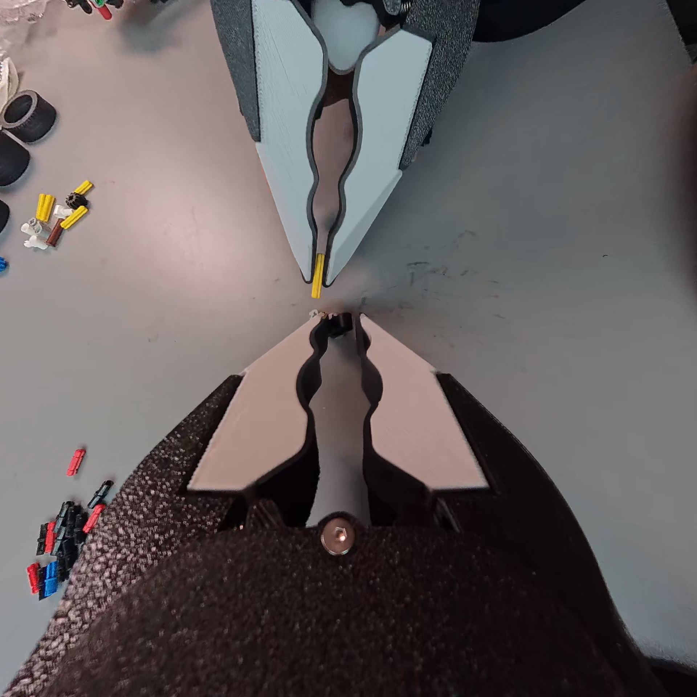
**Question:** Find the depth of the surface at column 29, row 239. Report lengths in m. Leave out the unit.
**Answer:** 0.227

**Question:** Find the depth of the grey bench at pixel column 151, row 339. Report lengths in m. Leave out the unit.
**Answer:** 0.194

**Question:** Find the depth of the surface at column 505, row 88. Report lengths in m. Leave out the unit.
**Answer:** 0.182

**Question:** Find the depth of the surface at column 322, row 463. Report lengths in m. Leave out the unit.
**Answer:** 0.155

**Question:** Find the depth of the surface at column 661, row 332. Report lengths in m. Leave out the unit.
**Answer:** 0.137

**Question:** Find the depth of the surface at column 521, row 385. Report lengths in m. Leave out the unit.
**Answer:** 0.144

